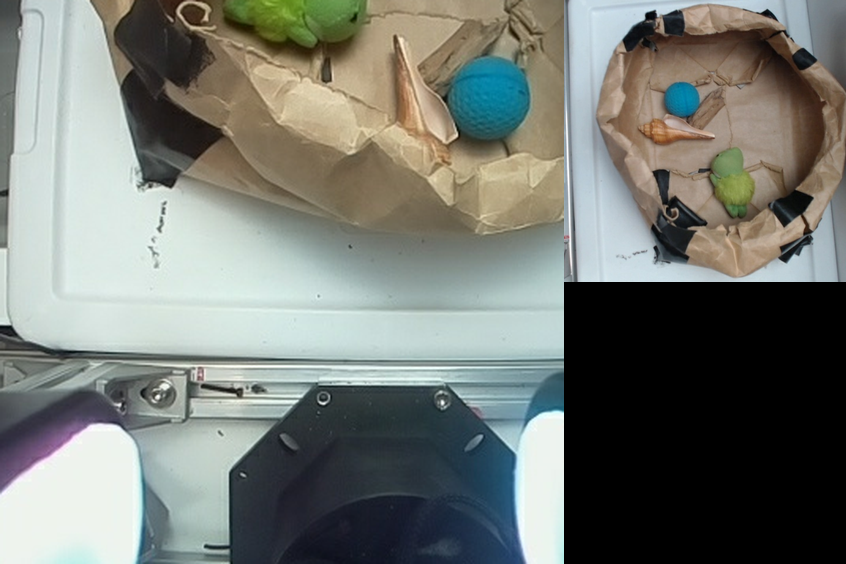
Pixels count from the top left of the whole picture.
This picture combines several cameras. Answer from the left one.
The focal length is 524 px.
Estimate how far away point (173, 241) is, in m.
0.285
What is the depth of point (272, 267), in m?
0.283
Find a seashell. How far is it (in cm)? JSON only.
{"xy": [422, 93], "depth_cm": 27.0}
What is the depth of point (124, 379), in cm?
27.9
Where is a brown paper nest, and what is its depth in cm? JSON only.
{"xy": [305, 159], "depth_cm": 18.1}
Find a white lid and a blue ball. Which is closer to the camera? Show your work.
White lid: pixel (383, 285), depth ≈ 28.1 cm
Blue ball: pixel (489, 97), depth ≈ 24.8 cm
Comparison: 24.8 < 28.1
Closer to the camera: blue ball
